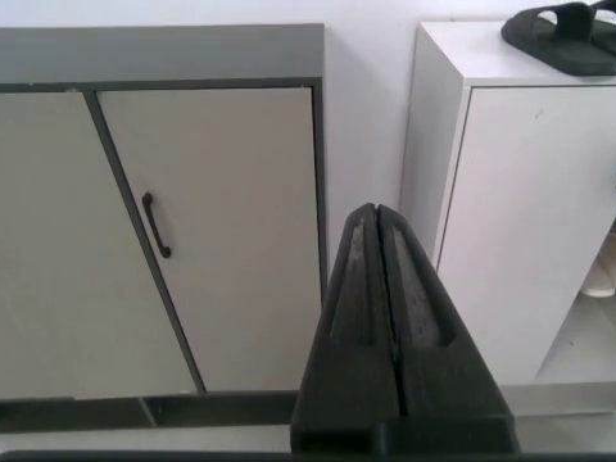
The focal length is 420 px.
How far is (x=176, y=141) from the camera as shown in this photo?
49.6 centimetres

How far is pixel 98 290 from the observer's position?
2.156 ft

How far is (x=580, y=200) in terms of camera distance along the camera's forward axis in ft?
1.74

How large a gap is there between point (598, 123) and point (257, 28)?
1.540 feet

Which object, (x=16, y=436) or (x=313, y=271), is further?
(x=16, y=436)

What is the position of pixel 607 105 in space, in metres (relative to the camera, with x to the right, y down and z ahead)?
(0.331, -0.139, 0.447)

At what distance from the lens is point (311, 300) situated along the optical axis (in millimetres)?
648

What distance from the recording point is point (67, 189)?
545 mm

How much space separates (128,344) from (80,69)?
44.5 centimetres

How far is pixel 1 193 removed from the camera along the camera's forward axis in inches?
21.94

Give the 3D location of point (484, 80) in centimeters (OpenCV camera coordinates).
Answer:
(18.3, -15.7, 43.1)

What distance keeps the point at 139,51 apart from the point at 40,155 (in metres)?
0.17

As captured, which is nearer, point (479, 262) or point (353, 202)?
point (479, 262)

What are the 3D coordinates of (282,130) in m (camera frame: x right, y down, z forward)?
(-0.028, -0.111, 0.477)

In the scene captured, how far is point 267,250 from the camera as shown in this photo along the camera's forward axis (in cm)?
58.9

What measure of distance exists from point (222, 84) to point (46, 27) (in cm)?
41.0

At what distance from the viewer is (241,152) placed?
0.50 metres

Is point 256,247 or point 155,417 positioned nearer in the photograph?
point 256,247

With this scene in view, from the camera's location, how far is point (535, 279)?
62.1 cm

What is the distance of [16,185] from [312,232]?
14.40 inches

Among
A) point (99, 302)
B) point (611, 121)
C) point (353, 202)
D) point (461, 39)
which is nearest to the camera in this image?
point (611, 121)

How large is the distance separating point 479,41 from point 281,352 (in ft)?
1.86

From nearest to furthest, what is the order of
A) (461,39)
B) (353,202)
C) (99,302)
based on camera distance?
(461,39)
(99,302)
(353,202)
